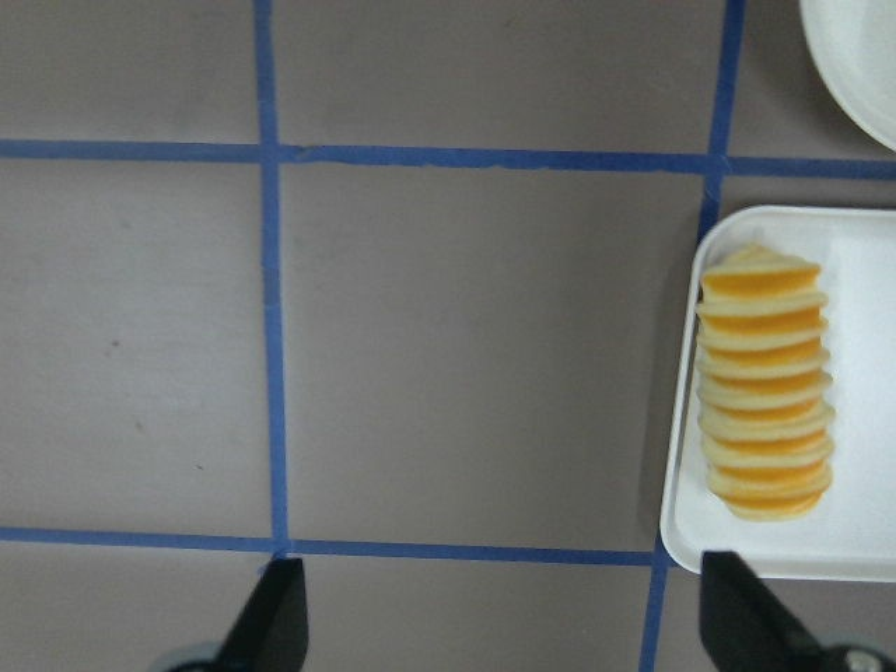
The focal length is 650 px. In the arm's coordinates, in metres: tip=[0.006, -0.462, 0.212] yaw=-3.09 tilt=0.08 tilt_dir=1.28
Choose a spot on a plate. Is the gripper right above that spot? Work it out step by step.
Plate: pixel (844, 539)
Going straight down, the gripper lands at: (482, 365)
Gap right in the image: about 0.220 m
Gap up in the image: about -0.115 m
Image right, in the arm's axes = (cos(yaw), sin(yaw)) = (cos(-3.09), sin(-3.09)) = (-0.999, -0.052)
Image up, in the arm's axes = (-sin(yaw), cos(yaw)) = (0.052, -0.999)
Move = gap right * image right + gap up * image up = 0.220 * (-0.999, -0.052) + (-0.115) * (0.052, -0.999) = (-0.226, 0.103) m
Target = tip + move = (0.006, -0.462) + (-0.226, 0.103) = (-0.220, -0.359) m
Distance to move = sqrt((-0.226)^2 + 0.103^2) = 0.248 m
Lined up (within 0.02 m)? 0.248 >= 0.02, so no
